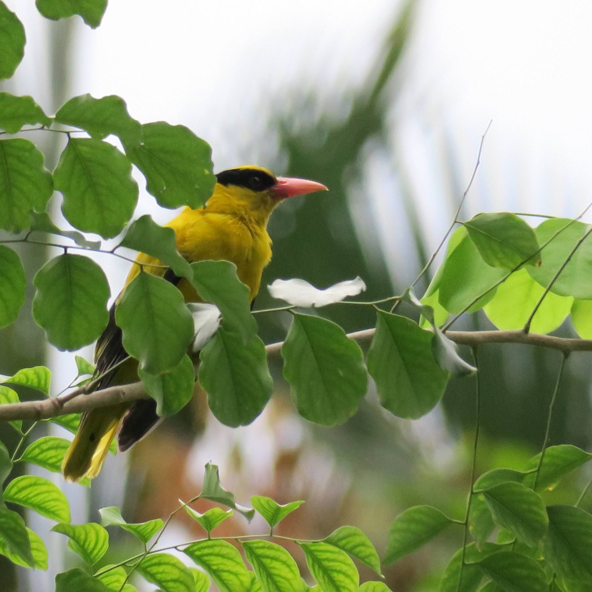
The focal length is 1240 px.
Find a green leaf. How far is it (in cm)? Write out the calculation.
Pixel: (323, 370)
Edge pixels: (305, 314), (341, 423)
Size in pixels = √((341 − 305)² + (423 − 314)²) = 115 px
Real size ≈ 6.5 cm
Distance = focal length × real size ÷ size in pixels = 1240 × 6.5 ÷ 115 = 70.1 cm
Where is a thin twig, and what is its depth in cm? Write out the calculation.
Pixel: (451, 224)
Edge pixels: (394, 311), (492, 119)
Size in pixels = √((492 − 394)² + (311 − 119)²) = 216 px
Real size ≈ 13.1 cm
Distance = focal length × real size ÷ size in pixels = 1240 × 13.1 ÷ 216 = 75.2 cm
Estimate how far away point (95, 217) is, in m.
0.707
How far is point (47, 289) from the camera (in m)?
0.706
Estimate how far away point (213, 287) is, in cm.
68.0
